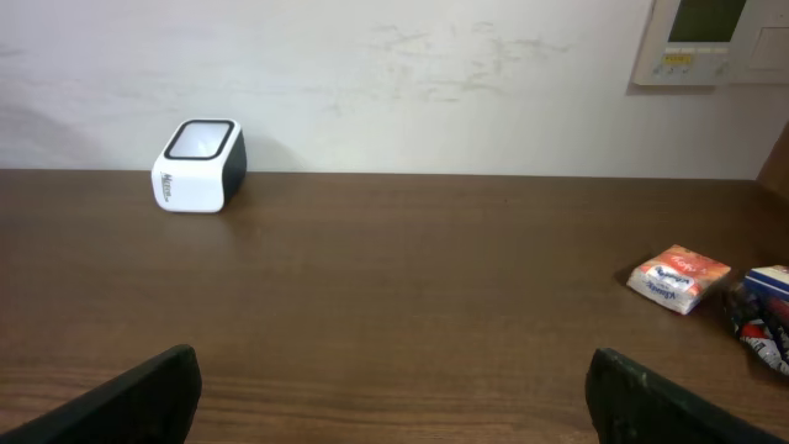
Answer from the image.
The separation between the fingertips and the snack bag @ column 674, row 276 measures 37.2 cm.
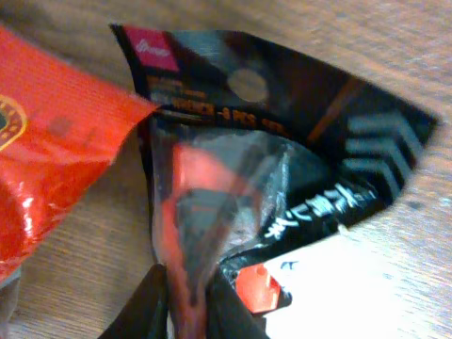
The separation between the fingertips and the red snack packet @ column 8, row 125 measures 6.6 cm.
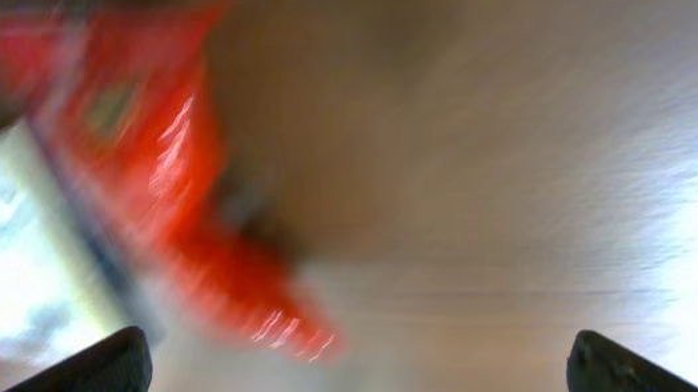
The separation between the fingertips and the red snack packet @ column 101, row 68 measures 12.9 cm.
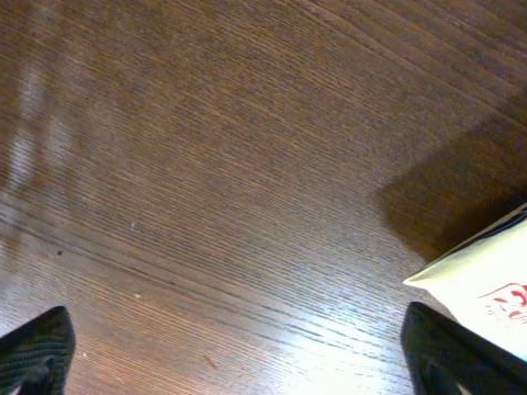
The separation between the fingertips and the snack bag @ column 508, row 281 measures 14.0 cm.
